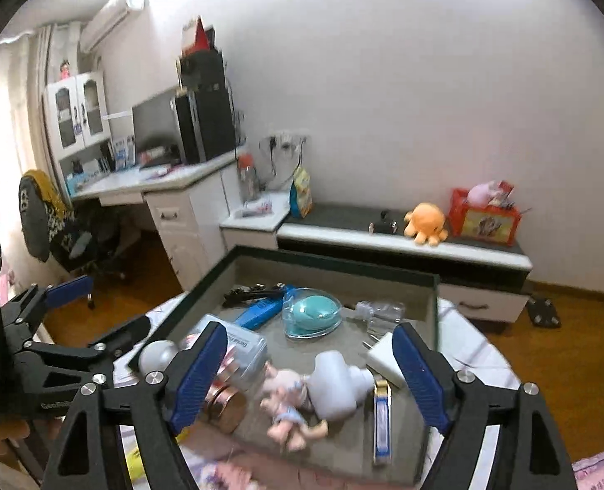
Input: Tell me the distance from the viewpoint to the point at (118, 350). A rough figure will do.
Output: About 5 inches.
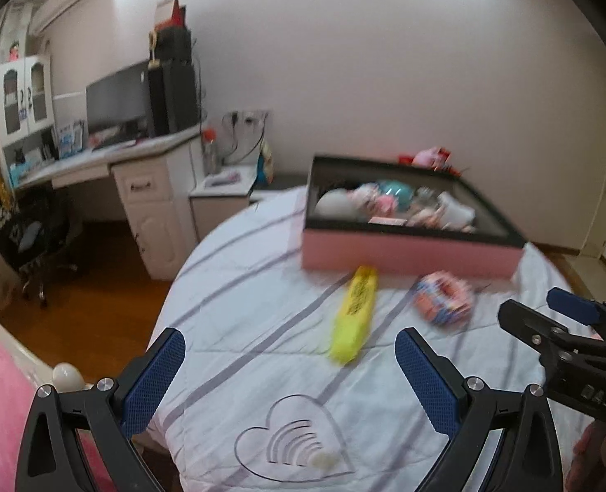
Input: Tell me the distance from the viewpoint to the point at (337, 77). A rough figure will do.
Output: About 44 inches.
